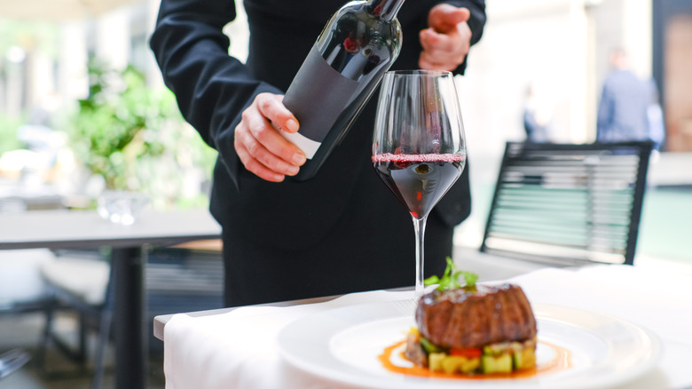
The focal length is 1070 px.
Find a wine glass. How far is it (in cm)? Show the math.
Location: (419, 145)
Endpoints: (419, 70), (419, 297)
Apparent size = 297 - 70 = 227 px
Actual size ≈ 20.9 cm
Depth = focal length · actual size / apparent size = 1070 · 20.9 / 227 = 98.5 cm
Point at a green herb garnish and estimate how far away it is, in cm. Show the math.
Location: (452, 278)
Endpoints: (423, 281), (477, 275)
Apparent size = √((477 - 423)² + (281 - 275)²) = 54 px
Actual size ≈ 4.3 cm
Depth = focal length · actual size / apparent size = 1070 · 4.3 / 54 = 85.2 cm
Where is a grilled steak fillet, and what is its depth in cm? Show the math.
Location: (475, 316)
Endpoints: (416, 318), (532, 314)
Apparent size = √((532 - 416)² + (318 - 314)²) = 116 px
Actual size ≈ 8.5 cm
Depth = focal length · actual size / apparent size = 1070 · 8.5 / 116 = 78.4 cm
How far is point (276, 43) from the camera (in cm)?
142.4
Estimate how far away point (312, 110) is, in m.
1.02
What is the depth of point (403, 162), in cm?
98.5
